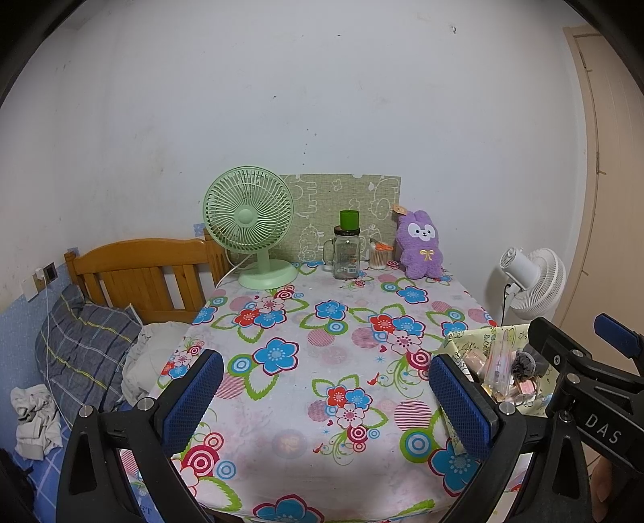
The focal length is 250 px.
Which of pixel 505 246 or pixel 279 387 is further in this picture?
pixel 505 246

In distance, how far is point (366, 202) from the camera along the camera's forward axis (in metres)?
0.738

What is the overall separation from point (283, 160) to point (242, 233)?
0.292m

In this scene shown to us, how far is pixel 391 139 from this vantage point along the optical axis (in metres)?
0.648

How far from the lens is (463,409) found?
7.1 cm

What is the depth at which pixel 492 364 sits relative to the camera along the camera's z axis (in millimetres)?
270

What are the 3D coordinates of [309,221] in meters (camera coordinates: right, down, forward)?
(-0.048, -0.188, 0.760)

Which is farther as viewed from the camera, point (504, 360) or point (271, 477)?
point (504, 360)

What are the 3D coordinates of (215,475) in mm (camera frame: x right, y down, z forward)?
(-136, 242, 216)

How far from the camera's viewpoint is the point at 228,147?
25.16 inches

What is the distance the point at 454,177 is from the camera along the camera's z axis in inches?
27.44

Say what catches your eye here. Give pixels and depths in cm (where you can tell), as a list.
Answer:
- cotton swab pot [379, 256]: 72.9 cm
- plaid pillow [84, 345]
- pale yellow fabric box [471, 340]: 31.6 cm
- flowered table [305, 334]: 48.1 cm
- green desk fan [252, 225]: 52.8 cm
- purple plush rabbit [420, 246]: 67.5 cm

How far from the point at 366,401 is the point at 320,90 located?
0.784 metres

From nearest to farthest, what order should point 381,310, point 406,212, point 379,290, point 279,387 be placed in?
point 279,387 < point 381,310 < point 379,290 < point 406,212

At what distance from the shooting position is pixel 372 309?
55.4 cm

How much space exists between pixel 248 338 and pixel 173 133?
27.68 inches

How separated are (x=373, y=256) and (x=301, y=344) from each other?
1.300ft

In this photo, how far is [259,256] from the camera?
677mm
